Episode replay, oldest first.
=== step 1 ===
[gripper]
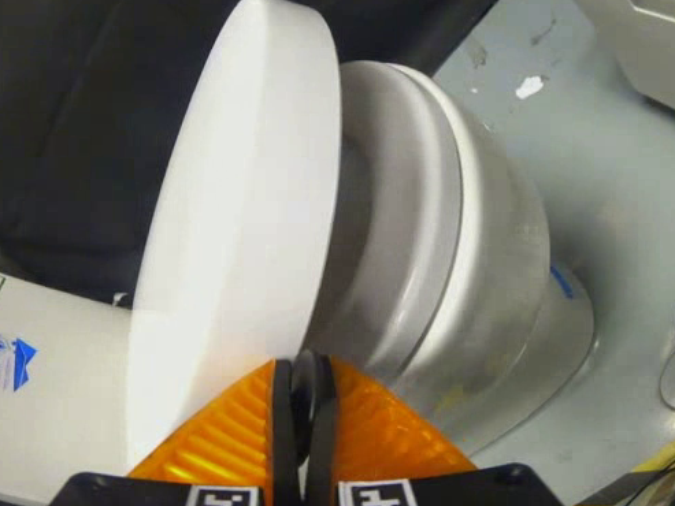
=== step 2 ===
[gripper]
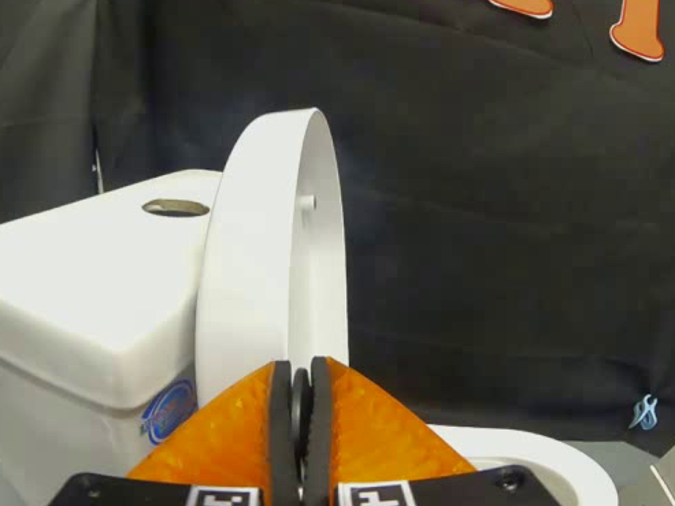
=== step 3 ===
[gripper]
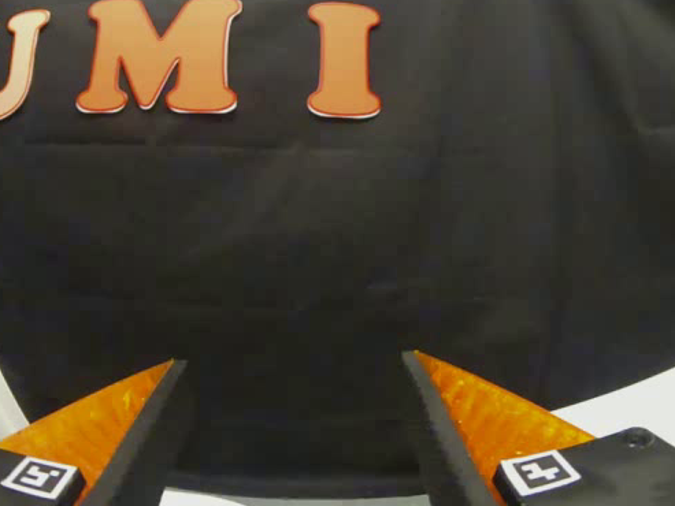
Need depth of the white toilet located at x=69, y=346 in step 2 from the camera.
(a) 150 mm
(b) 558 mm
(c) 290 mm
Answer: a
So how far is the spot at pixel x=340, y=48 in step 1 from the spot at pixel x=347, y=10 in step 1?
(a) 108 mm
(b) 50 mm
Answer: a
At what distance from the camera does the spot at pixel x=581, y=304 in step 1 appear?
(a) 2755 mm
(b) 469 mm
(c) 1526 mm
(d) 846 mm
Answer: b
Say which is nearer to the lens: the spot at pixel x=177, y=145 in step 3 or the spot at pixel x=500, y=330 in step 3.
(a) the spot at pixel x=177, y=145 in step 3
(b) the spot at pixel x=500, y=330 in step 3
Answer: a
